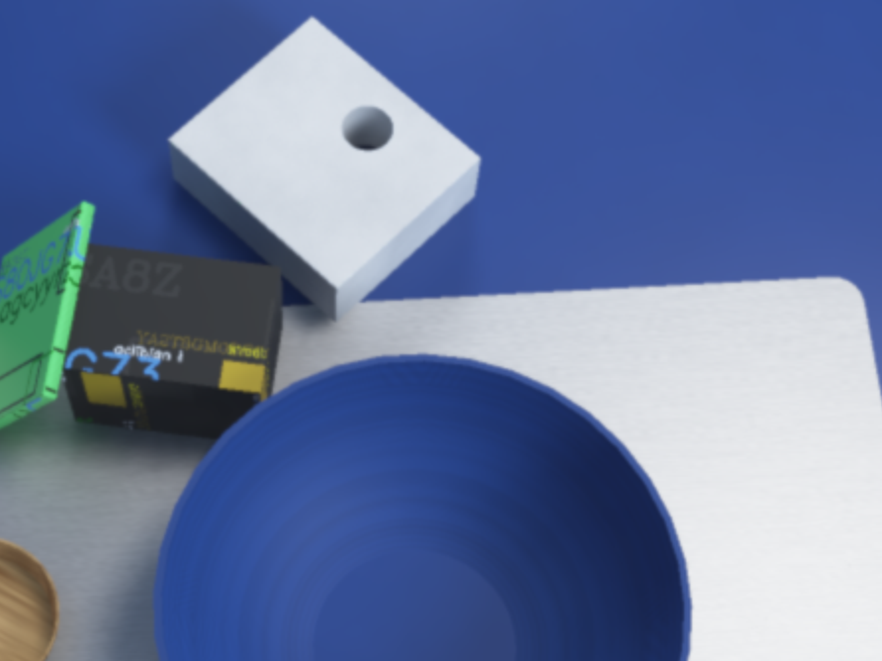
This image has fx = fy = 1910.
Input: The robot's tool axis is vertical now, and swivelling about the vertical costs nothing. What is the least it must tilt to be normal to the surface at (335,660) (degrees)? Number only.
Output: 0
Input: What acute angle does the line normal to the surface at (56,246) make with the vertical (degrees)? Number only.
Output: 55
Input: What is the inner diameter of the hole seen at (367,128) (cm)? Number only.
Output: 2
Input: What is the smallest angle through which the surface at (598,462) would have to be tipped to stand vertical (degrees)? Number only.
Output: 20
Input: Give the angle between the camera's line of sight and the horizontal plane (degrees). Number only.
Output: 64
